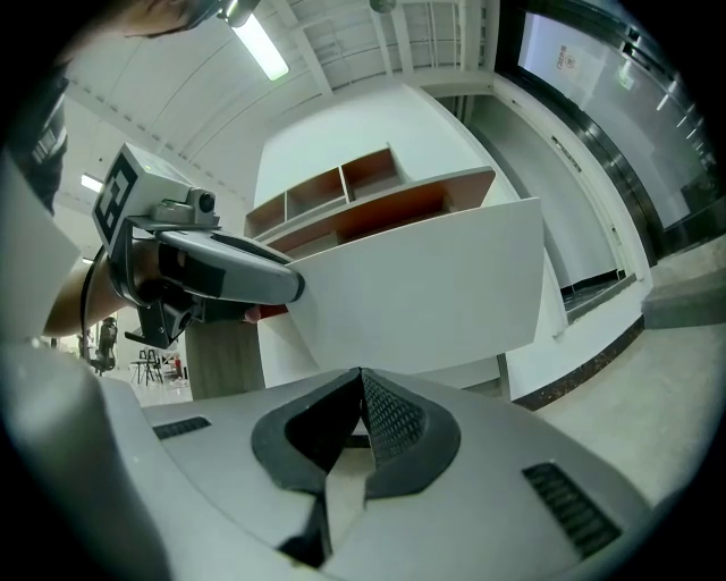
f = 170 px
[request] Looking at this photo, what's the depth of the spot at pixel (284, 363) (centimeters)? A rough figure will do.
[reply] Approx. 71 cm.
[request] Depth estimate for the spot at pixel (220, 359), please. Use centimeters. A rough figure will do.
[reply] Approx. 50 cm.
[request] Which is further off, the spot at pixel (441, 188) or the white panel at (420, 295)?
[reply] The spot at pixel (441, 188).
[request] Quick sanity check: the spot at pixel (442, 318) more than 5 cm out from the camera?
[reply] Yep.
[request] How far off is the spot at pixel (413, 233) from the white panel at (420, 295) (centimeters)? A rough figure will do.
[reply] Approx. 4 cm.
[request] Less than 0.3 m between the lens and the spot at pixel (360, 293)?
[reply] Yep.
